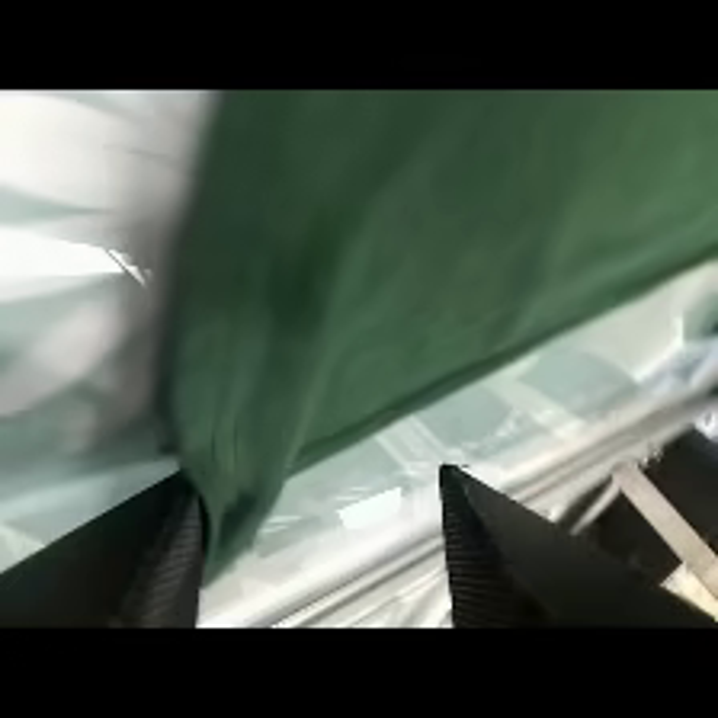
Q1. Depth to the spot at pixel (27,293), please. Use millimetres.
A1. Around 122 mm.

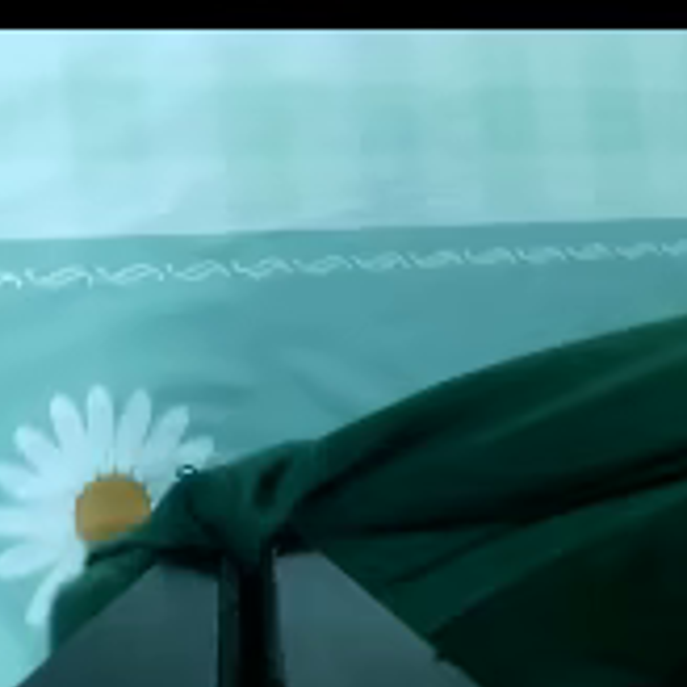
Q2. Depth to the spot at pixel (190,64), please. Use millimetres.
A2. Around 510 mm.

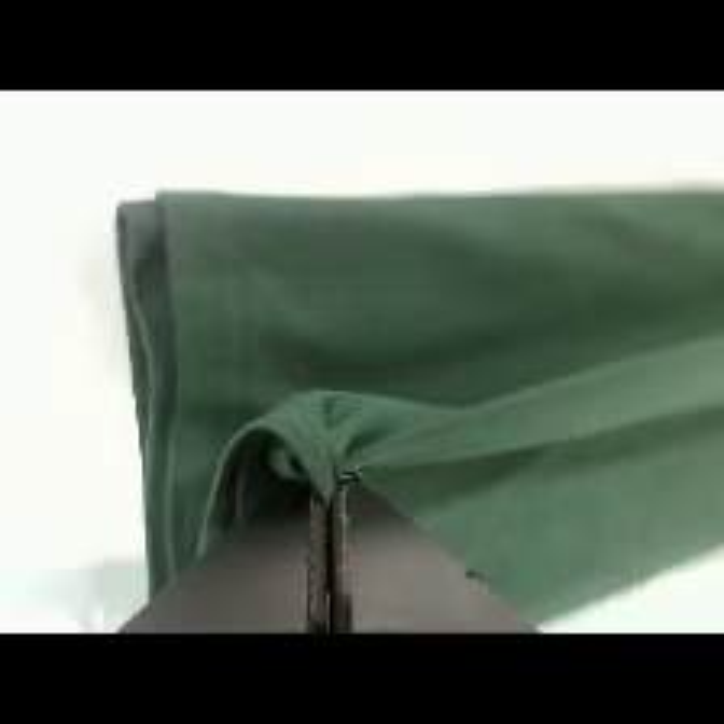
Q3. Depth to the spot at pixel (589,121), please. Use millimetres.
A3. Around 297 mm.

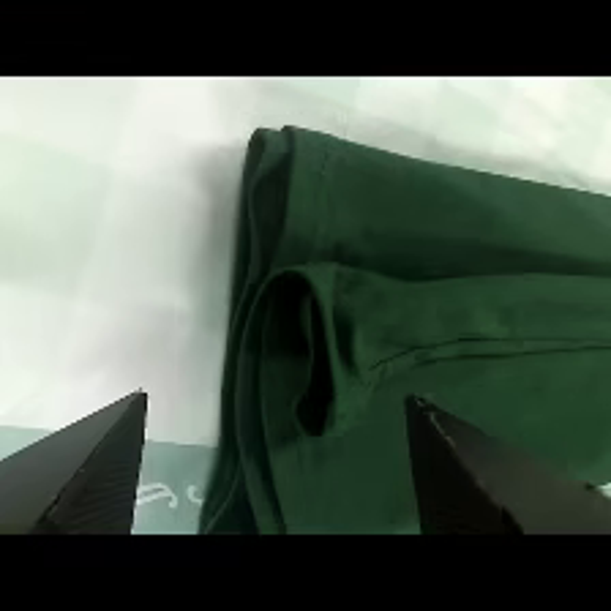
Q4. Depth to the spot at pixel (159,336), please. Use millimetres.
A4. Around 208 mm.

